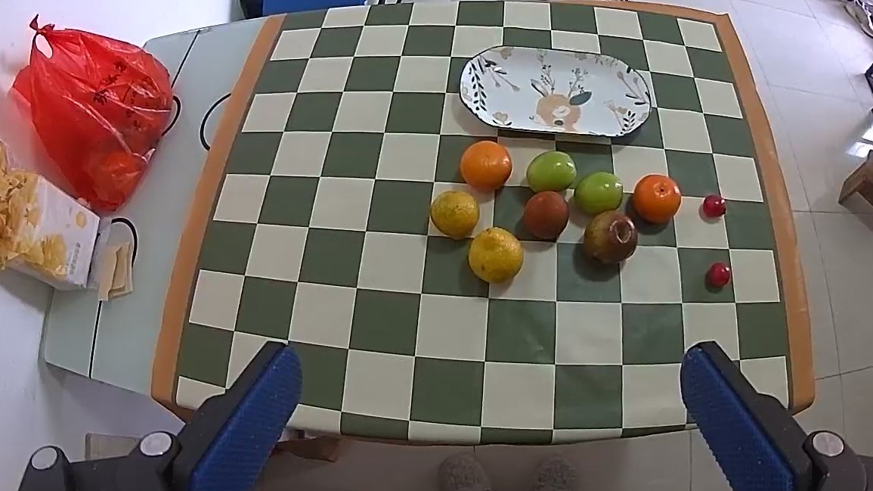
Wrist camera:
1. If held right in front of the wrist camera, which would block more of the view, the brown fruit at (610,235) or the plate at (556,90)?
The plate.
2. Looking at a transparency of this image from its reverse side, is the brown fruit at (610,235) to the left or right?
Left.
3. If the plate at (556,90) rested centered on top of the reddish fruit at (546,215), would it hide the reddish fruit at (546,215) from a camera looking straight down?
Yes.
